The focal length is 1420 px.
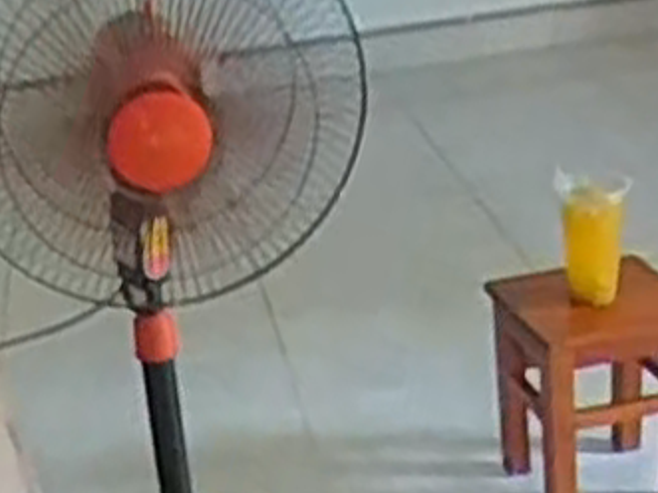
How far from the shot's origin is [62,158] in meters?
1.369

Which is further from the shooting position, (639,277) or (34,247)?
(639,277)

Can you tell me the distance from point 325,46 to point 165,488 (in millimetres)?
692

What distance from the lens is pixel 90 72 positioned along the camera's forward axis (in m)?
1.311

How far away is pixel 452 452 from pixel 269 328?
450mm

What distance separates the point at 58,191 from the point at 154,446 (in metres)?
0.456

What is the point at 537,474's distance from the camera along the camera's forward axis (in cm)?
187.2

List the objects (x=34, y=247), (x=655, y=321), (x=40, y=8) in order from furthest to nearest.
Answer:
(x=655, y=321) → (x=34, y=247) → (x=40, y=8)

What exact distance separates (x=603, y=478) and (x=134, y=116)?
82.6cm

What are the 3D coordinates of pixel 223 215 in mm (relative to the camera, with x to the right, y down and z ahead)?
(-107, -31, 1438)

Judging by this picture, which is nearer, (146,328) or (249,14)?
(249,14)

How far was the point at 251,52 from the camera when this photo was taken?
4.537 ft

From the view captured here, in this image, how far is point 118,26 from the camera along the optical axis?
4.254 ft

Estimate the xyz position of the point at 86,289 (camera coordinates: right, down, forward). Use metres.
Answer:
(-0.253, 0.044, 1.463)

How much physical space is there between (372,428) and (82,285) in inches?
33.55

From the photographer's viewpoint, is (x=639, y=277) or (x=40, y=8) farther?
(x=639, y=277)

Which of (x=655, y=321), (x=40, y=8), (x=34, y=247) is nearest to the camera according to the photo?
(x=40, y=8)

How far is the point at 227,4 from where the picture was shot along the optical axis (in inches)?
51.01

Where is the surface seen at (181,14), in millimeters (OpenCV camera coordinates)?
(-136, -213, 1309)

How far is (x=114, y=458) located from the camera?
5.792 ft

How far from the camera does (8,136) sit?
1350 mm

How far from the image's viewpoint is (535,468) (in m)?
1.879

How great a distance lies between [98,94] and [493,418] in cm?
98.8
